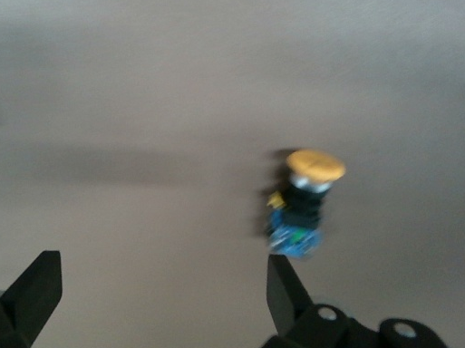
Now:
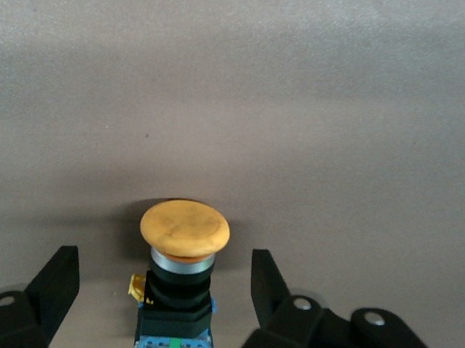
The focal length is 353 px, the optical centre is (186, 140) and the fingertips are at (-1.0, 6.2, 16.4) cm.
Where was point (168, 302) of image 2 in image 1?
[298, 207]
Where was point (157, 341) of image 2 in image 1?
[286, 231]
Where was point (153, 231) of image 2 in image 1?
[300, 163]
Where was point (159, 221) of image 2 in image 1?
[305, 158]
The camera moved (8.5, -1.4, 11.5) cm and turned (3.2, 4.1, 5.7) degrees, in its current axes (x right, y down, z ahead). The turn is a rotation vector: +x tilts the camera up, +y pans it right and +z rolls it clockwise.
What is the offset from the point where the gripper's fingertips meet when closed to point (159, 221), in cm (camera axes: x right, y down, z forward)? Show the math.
Same point in image 1: (305, 158)
Lens distortion: small
Corrected for the turn = (305, 158) rotated by (-3.2, -4.1, -5.7) degrees = (280, 167)
Shift in x = 280 − 159 = 121 px
Pixels from centre = 280 − 186 = 94 px
Depth = (focal length × move right − pixels from centre × move ahead) / shift = (353 × 8.5 − 94 × 11.5) / 121 = (3000.5 − 1081) / 121 = 1919.5 / 121 = 15.9 cm
Right of the camera = (x − centre x) × depth / focal length = (159 − 186) × 15.9 / 353 = -1.2 cm
Down from the camera = (y − centre y) × depth / focal length = (221 − 140) × 15.9 / 353 = 3.6 cm
Offset = (right, down, depth) − fingertips = (-1.2, 3.6, 15.9) − (-1.0, 6.2, 16.4) = (-0.2, -2.6, -0.5) cm
Between the fingers? no
